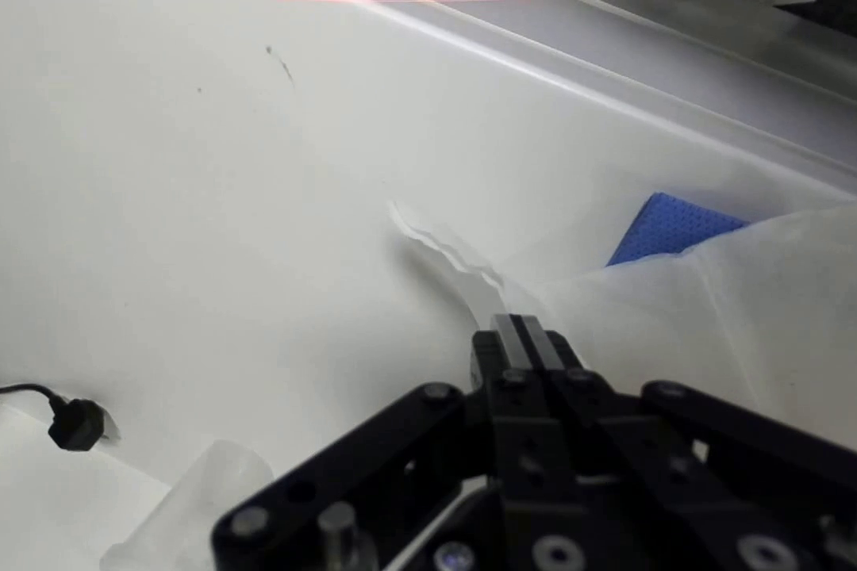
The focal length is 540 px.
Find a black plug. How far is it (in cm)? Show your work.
Location: (76, 429)
Opposite edges: (75, 451), (78, 399)
Span in the image = √((78 - 75)² + (451 - 399)²) = 52 px
Physical span ≈ 5.0 cm
Depth = focal length × physical span / span in the image = 540 × 5.0 / 52 = 51.9 cm
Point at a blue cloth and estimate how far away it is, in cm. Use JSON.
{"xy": [672, 224], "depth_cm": 25.5}
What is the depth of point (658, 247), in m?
0.265
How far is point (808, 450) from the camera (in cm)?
9.9
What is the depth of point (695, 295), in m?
0.265
